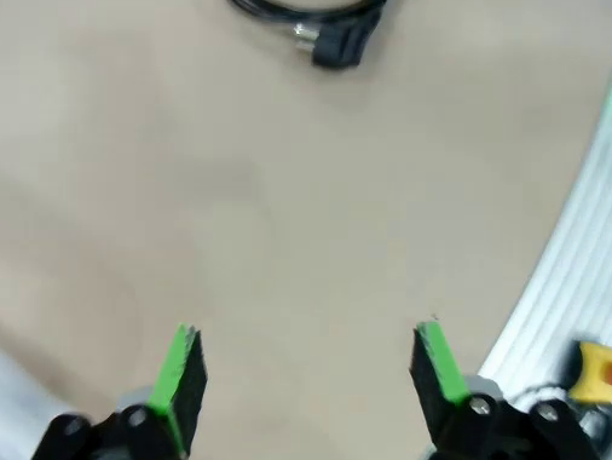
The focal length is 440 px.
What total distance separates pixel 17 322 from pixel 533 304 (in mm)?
601

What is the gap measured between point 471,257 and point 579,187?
11.84 inches

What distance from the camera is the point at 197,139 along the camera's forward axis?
0.33 m

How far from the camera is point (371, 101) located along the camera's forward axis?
13.40 inches

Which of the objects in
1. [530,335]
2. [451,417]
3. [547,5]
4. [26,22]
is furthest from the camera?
[530,335]

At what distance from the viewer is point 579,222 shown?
1.737 feet

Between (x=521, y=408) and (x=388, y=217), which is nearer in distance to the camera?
(x=388, y=217)

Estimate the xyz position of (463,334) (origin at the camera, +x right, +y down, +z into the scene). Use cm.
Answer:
(14.0, 9.3, 36.6)

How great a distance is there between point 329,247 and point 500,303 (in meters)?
0.17

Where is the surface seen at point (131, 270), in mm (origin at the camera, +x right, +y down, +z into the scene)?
(-140, 33, 333)

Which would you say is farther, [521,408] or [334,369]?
[521,408]

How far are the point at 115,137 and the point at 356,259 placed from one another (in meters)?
0.22

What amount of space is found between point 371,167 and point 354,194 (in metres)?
0.03

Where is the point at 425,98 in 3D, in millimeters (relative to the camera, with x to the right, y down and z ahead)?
(99, -109, 344)

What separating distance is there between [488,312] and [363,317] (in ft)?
0.38

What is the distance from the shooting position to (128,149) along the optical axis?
32.5 centimetres

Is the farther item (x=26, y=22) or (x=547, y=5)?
(x=547, y=5)

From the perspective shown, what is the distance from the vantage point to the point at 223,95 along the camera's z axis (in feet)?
1.08

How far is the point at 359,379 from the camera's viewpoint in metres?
0.36

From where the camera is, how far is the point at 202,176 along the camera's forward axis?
13.10 inches

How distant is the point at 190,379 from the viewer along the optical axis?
121 millimetres

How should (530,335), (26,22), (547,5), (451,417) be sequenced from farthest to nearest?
(530,335) → (547,5) → (26,22) → (451,417)

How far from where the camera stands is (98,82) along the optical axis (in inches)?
12.48
